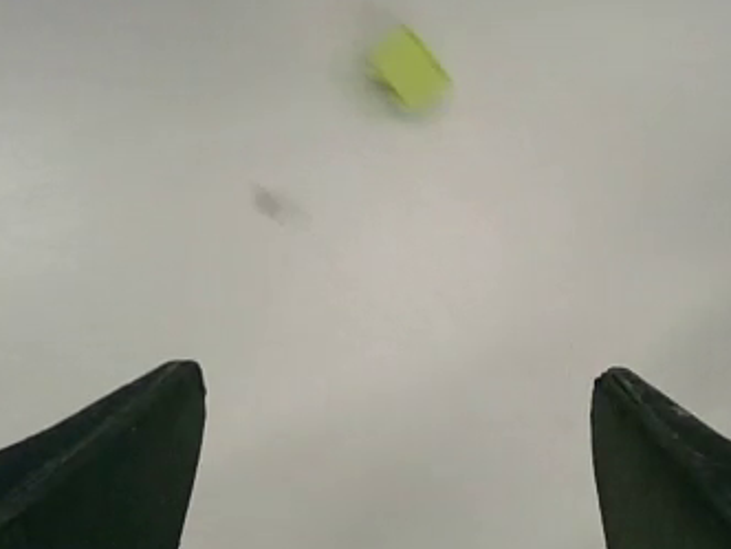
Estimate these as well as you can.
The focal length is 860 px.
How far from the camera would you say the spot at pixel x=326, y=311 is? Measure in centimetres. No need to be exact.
39 centimetres.
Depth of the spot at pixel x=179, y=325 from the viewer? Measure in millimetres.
368 millimetres.
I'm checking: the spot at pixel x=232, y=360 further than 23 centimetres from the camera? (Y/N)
Y.
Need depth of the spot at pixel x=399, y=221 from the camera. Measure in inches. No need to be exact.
16 inches.
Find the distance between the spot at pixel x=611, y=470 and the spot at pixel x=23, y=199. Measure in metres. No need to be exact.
0.29 metres.
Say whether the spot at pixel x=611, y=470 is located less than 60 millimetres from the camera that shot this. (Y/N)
N.
